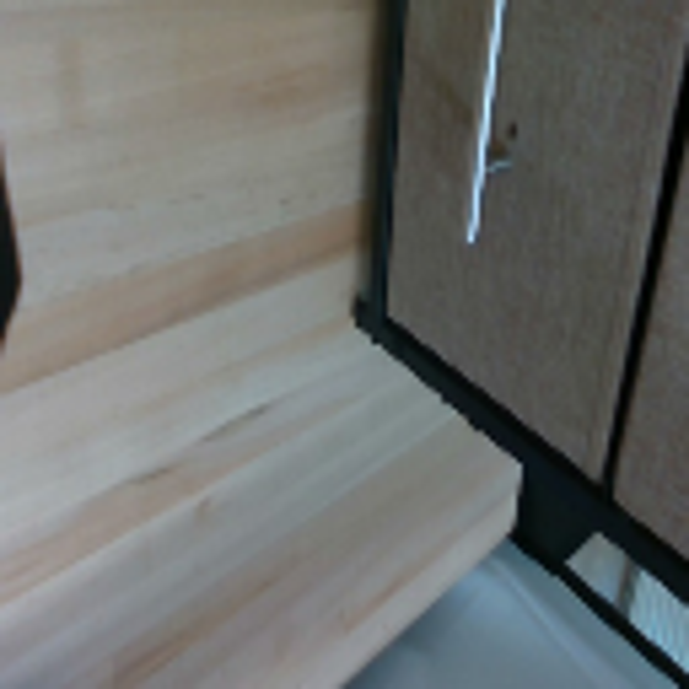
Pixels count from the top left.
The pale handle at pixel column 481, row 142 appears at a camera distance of 44.4 cm.
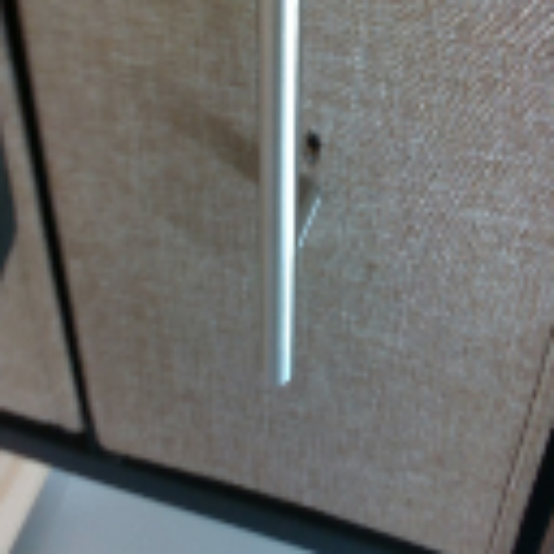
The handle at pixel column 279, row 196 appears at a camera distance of 15.1 cm.
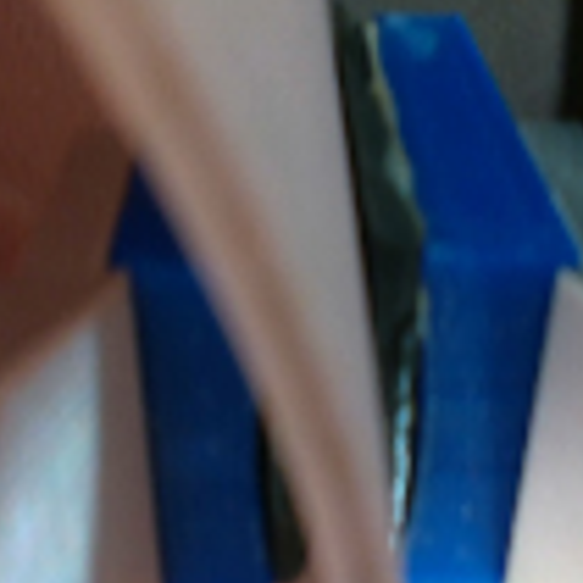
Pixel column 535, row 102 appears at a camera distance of 56.5 cm.
